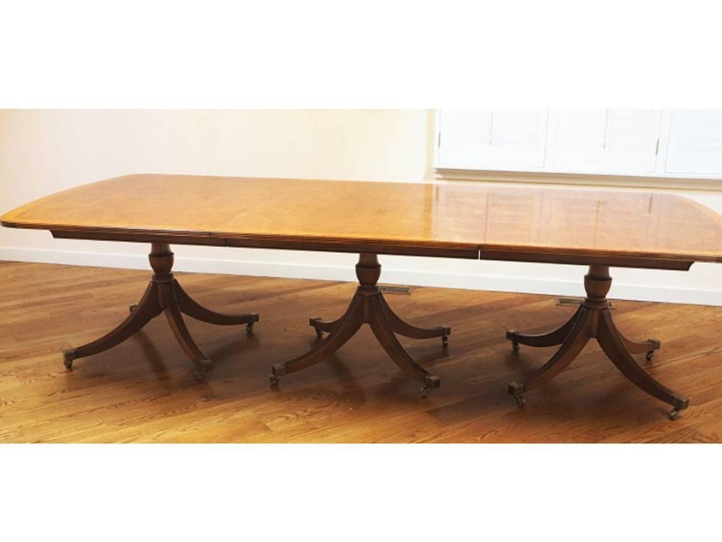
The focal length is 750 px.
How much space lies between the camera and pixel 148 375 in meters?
2.78

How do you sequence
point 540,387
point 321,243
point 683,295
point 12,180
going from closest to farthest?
point 321,243, point 540,387, point 683,295, point 12,180

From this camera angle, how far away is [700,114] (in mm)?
3420

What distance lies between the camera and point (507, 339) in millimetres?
3094

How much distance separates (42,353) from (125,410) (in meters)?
0.67

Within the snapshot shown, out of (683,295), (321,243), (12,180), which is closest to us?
(321,243)

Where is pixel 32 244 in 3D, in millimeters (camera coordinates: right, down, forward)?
(-1882, -150, 4301)

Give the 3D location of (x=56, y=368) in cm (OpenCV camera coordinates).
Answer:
(-115, 37, 283)

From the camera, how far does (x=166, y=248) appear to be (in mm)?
2888

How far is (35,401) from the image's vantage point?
256cm

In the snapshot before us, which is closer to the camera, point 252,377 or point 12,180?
point 252,377

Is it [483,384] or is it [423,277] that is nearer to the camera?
[483,384]

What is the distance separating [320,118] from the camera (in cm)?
380

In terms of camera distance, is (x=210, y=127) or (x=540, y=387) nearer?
(x=540, y=387)

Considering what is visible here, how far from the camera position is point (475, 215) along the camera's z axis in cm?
248

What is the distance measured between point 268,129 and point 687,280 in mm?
2216

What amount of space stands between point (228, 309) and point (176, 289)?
53 cm

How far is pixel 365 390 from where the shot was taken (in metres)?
2.67

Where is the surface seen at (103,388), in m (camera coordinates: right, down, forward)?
(-0.92, 0.42, 2.67)

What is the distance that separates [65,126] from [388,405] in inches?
104

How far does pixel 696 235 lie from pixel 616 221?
261 millimetres

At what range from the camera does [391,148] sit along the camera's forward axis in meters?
3.77

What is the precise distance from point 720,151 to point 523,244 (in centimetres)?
181
